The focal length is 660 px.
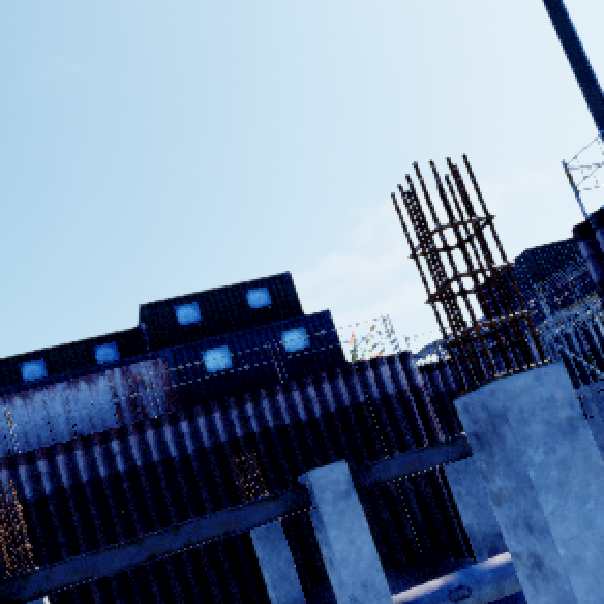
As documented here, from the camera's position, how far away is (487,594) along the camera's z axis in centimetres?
1122

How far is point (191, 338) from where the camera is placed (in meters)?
24.8

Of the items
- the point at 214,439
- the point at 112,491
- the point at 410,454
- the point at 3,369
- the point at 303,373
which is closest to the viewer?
the point at 410,454

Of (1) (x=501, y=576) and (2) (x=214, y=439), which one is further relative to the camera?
(2) (x=214, y=439)

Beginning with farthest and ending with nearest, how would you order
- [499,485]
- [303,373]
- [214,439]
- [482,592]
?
[303,373] → [214,439] → [482,592] → [499,485]

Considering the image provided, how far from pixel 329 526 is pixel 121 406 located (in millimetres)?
13244

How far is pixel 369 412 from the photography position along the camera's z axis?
66.3 feet

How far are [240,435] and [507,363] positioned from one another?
14.7 m

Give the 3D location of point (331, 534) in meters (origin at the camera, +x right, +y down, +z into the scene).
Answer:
(0.41, 3.32, 8.94)

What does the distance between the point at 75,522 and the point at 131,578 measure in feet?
6.97

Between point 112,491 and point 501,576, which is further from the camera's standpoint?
point 112,491

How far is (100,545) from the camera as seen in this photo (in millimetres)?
16720

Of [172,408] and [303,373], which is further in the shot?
[303,373]

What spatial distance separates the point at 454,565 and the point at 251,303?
40.5 ft

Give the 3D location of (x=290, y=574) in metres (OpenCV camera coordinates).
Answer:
(-0.25, 5.84, 13.30)

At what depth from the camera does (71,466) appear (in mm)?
17440

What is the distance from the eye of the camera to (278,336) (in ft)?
75.6

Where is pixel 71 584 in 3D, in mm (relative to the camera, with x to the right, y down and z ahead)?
(-3040, 3737, 8080)

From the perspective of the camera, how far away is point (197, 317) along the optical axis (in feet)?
82.5

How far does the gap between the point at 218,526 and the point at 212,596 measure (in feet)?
31.5

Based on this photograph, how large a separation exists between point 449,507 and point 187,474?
26.5ft

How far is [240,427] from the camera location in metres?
19.0

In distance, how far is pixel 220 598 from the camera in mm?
17019
